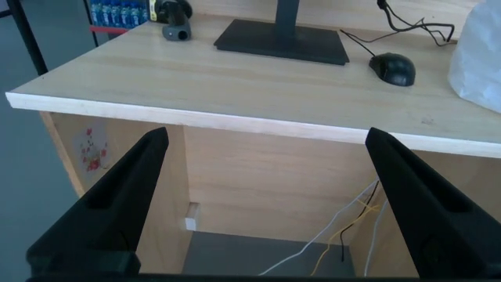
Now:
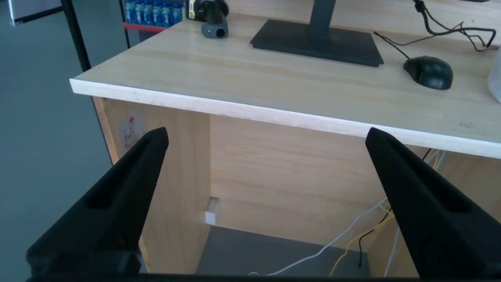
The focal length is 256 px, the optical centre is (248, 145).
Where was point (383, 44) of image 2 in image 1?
[349, 41]
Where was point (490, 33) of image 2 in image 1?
[449, 28]
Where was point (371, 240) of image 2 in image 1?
[351, 233]
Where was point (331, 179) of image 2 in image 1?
[309, 177]
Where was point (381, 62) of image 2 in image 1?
[347, 60]
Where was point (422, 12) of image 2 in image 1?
[384, 9]
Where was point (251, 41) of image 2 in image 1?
[215, 43]
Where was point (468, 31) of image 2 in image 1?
[429, 27]
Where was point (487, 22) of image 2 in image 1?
[446, 17]
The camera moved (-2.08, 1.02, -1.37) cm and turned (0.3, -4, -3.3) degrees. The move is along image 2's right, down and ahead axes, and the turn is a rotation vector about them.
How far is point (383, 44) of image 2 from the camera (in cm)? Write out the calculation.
Match in image 1: (349, 41)
Lens distortion: small
With the camera's turn undone = (349, 41) rotated by (-0.3, 4, 3.3) degrees = (376, 46)
Disparity in x = 376 − 383 = -7 px, too small to triangulate
Estimated depth ≈ 51.2 cm
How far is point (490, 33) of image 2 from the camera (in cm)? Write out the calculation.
Match in image 1: (449, 28)
Lens distortion: small
With the camera's turn undone = (449, 28) rotated by (-0.3, 4, 3.3) degrees = (486, 35)
Disparity in x = 486 − 490 = -4 px, too small to triangulate
Estimated depth ≈ 59.7 cm
